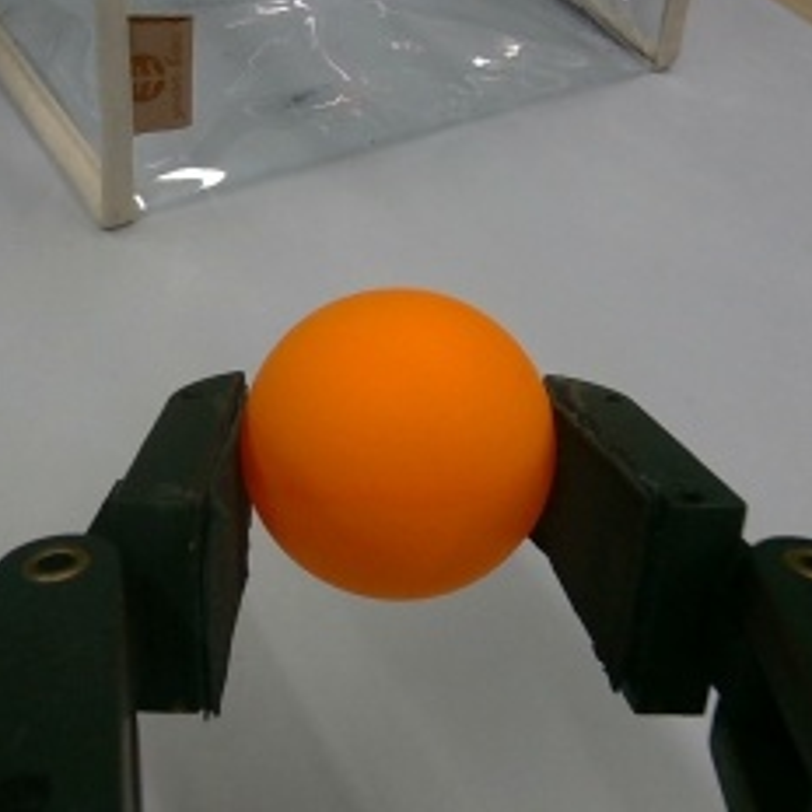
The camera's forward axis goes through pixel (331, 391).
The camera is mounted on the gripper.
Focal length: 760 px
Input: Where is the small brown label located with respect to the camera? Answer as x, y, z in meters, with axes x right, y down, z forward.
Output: (-0.043, -0.090, 0.191)
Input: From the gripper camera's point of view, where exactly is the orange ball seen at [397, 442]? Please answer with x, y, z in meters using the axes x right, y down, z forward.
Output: (0.006, 0.005, 0.071)
